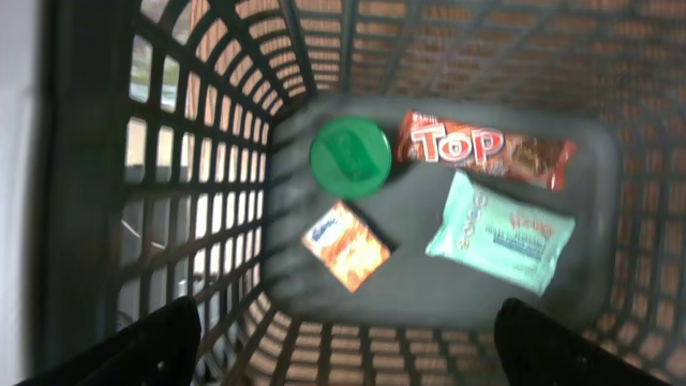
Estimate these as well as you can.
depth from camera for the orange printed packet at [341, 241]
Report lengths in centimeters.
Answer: 32.9cm
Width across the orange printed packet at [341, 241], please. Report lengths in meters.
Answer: 0.070m
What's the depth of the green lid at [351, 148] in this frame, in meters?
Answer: 0.268m
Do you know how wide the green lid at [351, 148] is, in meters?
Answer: 0.062m
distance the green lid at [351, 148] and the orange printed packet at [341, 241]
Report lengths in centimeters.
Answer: 10.1cm
